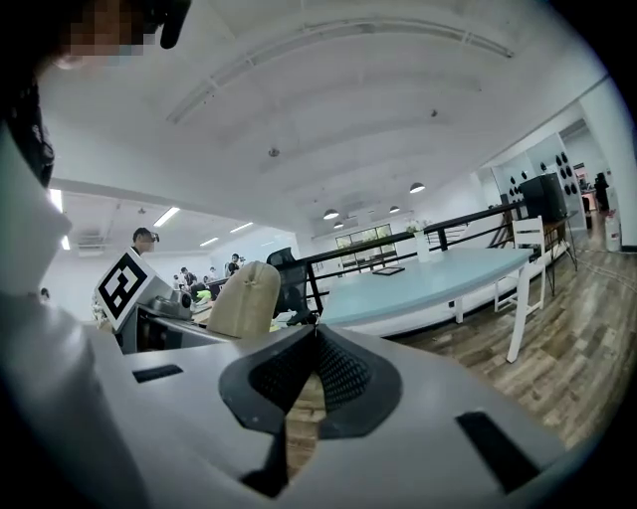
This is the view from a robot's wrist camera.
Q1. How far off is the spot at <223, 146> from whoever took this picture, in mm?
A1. 2227 millimeters

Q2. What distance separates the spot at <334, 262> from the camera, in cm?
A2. 729.4 centimeters

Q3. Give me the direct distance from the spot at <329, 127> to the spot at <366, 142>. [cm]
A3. 121.0 centimeters

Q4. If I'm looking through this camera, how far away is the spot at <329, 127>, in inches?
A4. 108.8 inches

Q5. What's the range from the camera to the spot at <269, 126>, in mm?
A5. 2229 millimeters

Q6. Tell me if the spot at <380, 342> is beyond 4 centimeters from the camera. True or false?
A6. true

